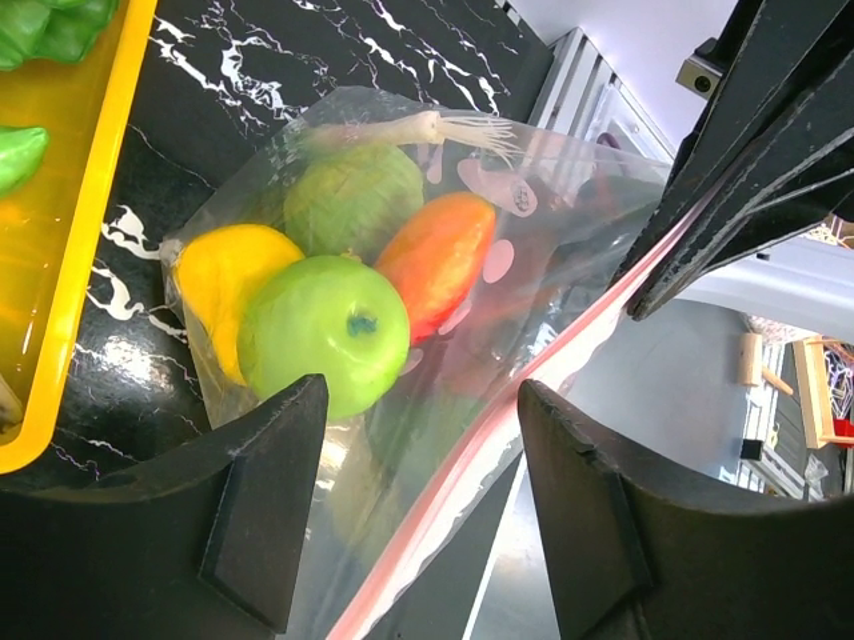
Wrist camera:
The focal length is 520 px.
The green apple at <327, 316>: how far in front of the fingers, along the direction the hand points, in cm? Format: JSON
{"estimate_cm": 6}
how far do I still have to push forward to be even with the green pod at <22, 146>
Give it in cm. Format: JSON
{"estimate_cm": 15}
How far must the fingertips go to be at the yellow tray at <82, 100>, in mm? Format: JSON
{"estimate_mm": 296}
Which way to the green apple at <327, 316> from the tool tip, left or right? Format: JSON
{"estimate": "left"}
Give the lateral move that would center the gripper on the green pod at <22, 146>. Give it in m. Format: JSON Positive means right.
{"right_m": -0.20}
